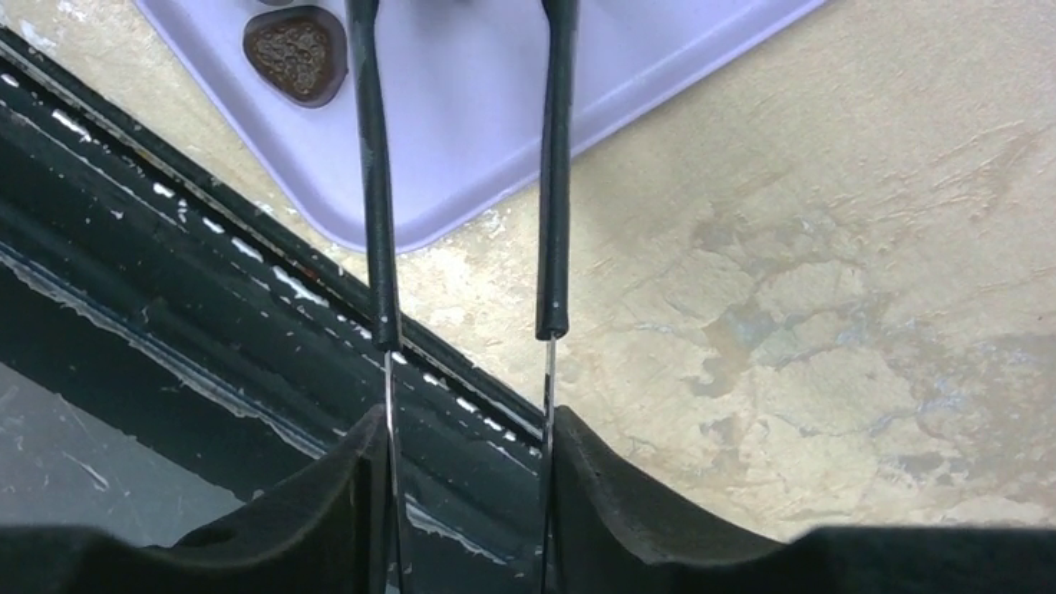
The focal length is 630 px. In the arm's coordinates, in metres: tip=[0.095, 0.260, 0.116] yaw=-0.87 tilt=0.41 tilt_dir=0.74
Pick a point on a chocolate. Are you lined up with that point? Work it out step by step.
Chocolate: at (291, 36)
Going straight down, the gripper lands at: (480, 263)
Error right in the image ≈ -0.058 m
Error up in the image ≈ 0.080 m
Image right, in the arm's axes = (cos(yaw), sin(yaw)) = (cos(-0.87), sin(-0.87)) = (0.645, -0.764)
Image up, in the arm's axes = (-sin(yaw), cos(yaw)) = (0.764, 0.645)
Move = error right × image right + error up × image up = -0.058 × (0.645, -0.764) + 0.080 × (0.764, 0.645) = (0.024, 0.096) m
Target = tip + move = (0.095, 0.260) + (0.024, 0.096) = (0.119, 0.356) m
Distance to move = √(0.024² + 0.096²) = 0.099 m
Lined up (within 0.02 m)? 0.099 ≥ 0.02, so no
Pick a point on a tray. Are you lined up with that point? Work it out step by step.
Tray: at (461, 46)
Going straight down, the gripper lands at: (480, 263)
Error right in the image ≈ -0.007 m
Error up in the image ≈ 0.078 m
Image right, in the arm's axes = (cos(yaw), sin(yaw)) = (cos(-0.87), sin(-0.87)) = (0.645, -0.764)
Image up, in the arm's axes = (-sin(yaw), cos(yaw)) = (0.764, 0.645)
Move = error right × image right + error up × image up = -0.007 × (0.645, -0.764) + 0.078 × (0.764, 0.645) = (0.055, 0.056) m
Target = tip + move = (0.095, 0.260) + (0.055, 0.056) = (0.150, 0.316) m
Distance to move = √(0.055² + 0.056²) = 0.078 m
Lined up (within 0.02 m)? 0.078 ≥ 0.02, so no
